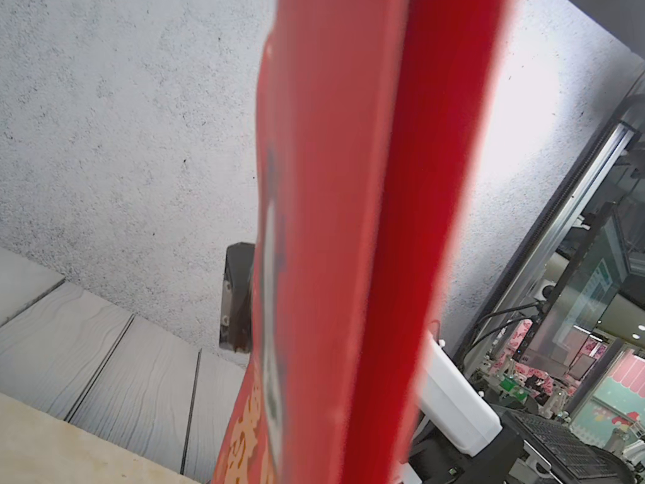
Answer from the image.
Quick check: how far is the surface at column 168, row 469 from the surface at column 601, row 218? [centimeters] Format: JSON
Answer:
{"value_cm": 73.8}
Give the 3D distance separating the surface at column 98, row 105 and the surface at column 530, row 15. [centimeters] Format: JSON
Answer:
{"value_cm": 64.6}
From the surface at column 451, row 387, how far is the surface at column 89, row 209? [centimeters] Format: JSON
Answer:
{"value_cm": 58.2}
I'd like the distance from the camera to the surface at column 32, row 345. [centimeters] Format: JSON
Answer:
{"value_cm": 64.4}
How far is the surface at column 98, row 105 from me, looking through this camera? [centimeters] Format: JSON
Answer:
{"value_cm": 64.1}
